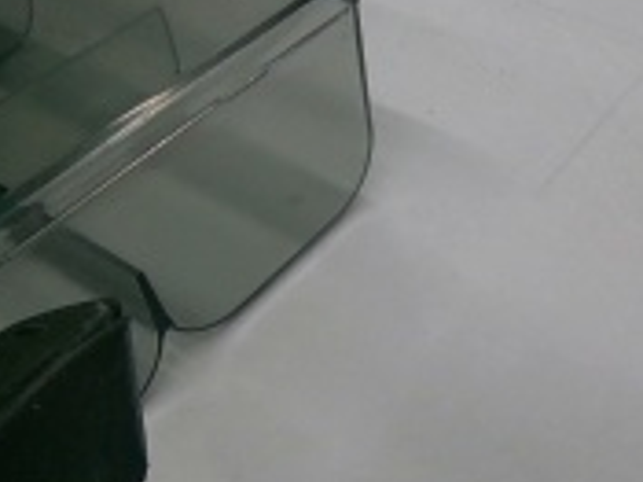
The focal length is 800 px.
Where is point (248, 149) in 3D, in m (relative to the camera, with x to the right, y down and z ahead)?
(-0.012, -0.016, 0.145)

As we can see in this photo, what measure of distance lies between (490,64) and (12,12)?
0.134m

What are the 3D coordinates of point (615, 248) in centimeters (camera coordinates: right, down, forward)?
(6.0, 0.1, 15.7)

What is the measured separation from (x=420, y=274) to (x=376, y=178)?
0.104 ft

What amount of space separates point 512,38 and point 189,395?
0.130 meters

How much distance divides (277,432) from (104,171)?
0.168ft

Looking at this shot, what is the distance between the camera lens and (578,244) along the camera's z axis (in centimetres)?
15.9

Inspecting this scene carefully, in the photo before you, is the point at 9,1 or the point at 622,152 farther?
the point at 9,1

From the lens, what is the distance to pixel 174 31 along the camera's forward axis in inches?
7.88

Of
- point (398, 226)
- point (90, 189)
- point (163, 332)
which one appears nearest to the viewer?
point (90, 189)

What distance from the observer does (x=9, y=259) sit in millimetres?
119

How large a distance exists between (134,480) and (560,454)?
72 millimetres

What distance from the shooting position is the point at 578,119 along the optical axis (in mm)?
187

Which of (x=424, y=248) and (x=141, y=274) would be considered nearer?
(x=141, y=274)

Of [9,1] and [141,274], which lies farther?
[9,1]

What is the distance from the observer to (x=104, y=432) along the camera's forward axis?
0.267 ft

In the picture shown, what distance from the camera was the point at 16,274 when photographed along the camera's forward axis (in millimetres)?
120

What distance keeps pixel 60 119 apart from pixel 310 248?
0.272ft

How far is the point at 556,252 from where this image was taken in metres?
0.159

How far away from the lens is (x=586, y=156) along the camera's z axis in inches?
7.00

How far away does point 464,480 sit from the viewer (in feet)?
0.417

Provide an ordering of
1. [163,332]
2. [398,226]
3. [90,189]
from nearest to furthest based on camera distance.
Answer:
[90,189] < [163,332] < [398,226]

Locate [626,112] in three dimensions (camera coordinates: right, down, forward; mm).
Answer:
(74, -32, 187)
